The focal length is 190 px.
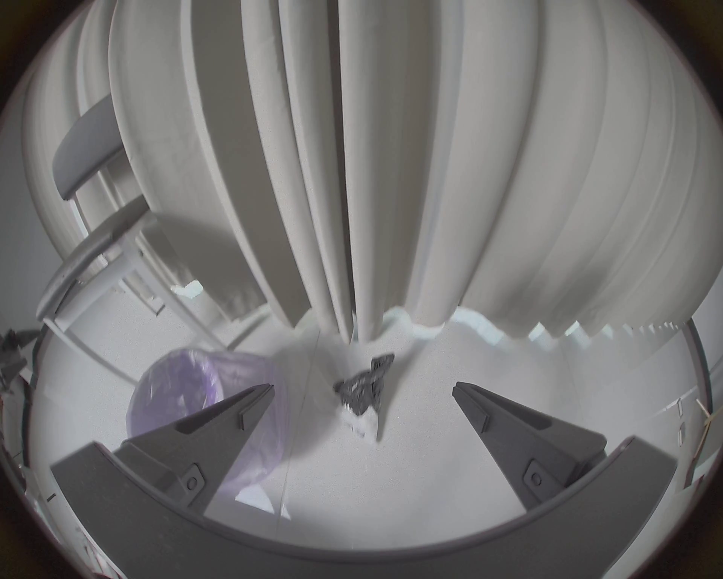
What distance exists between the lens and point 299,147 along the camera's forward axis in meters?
0.187

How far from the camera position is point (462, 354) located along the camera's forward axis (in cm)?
47.2

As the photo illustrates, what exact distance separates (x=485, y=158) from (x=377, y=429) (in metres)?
0.516

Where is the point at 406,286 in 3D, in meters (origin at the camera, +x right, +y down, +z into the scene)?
(0.116, -0.008, 0.487)

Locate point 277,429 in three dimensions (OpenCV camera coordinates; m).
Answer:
(-0.145, 0.244, 0.280)

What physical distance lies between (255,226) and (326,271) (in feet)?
0.519

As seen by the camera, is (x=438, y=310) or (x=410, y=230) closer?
(x=410, y=230)

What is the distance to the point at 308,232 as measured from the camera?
286 mm

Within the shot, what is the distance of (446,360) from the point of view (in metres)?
0.465

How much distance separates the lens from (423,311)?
0.470m

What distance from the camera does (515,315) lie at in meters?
0.407

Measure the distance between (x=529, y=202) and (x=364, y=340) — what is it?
1.494ft

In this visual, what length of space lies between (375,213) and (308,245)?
119mm

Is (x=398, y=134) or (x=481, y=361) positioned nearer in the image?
(x=398, y=134)

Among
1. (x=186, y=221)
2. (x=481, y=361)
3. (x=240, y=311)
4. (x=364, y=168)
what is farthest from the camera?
(x=240, y=311)

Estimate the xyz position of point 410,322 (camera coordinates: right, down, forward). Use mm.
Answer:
(143, 95, 548)

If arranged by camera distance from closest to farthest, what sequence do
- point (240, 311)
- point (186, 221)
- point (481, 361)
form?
point (186, 221), point (481, 361), point (240, 311)

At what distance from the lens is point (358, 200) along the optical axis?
0.731 ft

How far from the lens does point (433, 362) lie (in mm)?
468

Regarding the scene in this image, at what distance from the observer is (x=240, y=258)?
0.453 metres

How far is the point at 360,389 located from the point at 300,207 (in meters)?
0.291

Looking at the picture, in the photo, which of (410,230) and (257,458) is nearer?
(257,458)

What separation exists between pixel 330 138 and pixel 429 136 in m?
0.143
